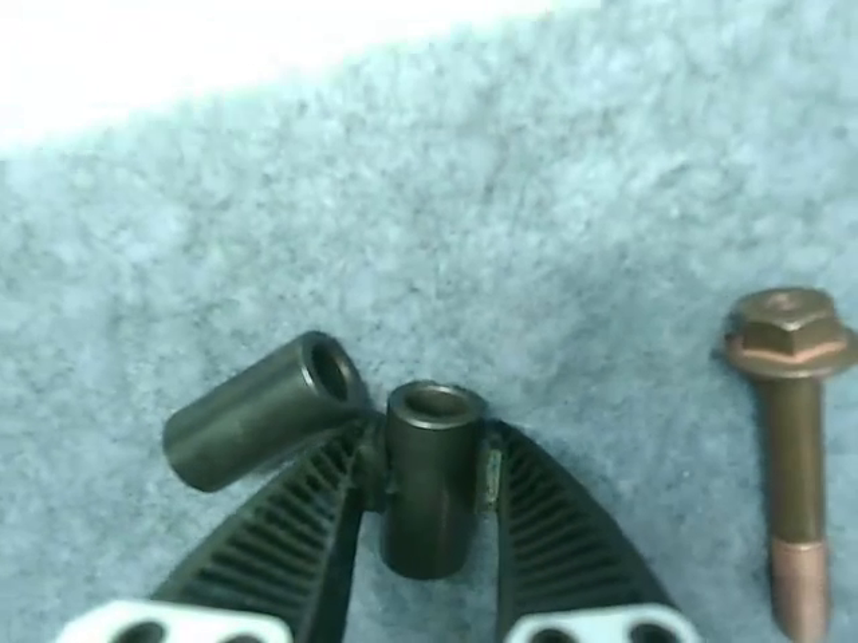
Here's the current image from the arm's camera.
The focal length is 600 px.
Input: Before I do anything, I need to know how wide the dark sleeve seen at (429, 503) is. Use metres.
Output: 0.018
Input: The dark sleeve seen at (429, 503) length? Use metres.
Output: 0.035
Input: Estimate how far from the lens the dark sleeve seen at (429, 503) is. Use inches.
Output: 4.2
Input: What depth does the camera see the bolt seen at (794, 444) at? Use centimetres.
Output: 10.4
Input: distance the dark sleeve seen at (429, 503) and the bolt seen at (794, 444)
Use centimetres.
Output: 6.4
